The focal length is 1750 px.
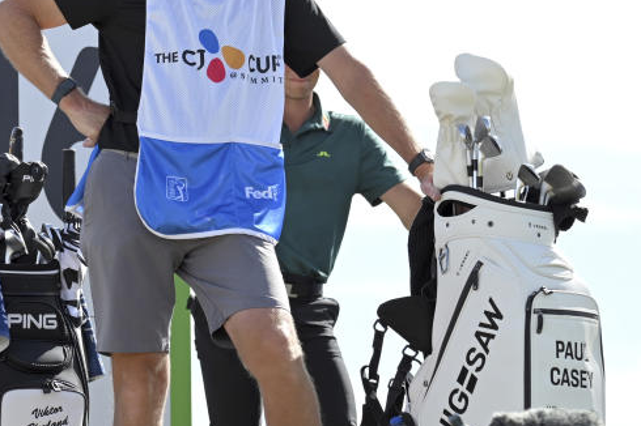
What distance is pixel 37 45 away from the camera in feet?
17.4

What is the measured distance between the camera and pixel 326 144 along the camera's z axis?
6872 millimetres

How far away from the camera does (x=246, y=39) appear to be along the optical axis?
5.23 metres

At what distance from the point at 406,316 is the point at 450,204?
40cm

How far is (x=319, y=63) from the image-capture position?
18.2 feet

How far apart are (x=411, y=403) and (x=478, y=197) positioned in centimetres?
70

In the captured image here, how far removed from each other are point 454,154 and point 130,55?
1.20m

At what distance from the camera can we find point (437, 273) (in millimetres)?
5765

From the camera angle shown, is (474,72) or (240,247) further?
(474,72)

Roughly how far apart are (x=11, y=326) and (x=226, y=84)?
5.04ft

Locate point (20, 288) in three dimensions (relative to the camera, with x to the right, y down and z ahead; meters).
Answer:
(-1.08, 0.27, 6.21)

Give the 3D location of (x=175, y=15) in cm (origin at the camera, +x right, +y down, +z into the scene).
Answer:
(-43, -59, 519)

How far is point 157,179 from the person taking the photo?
5.03 metres

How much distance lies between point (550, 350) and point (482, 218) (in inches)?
18.7

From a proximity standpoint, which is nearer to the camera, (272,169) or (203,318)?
(272,169)

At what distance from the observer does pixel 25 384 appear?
242 inches

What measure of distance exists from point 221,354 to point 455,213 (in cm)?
126

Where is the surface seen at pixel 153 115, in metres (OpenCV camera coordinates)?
(-0.49, -0.29, 5.09)

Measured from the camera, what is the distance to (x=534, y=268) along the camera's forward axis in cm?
563

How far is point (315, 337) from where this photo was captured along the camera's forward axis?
6564 mm

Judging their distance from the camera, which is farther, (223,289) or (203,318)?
(203,318)
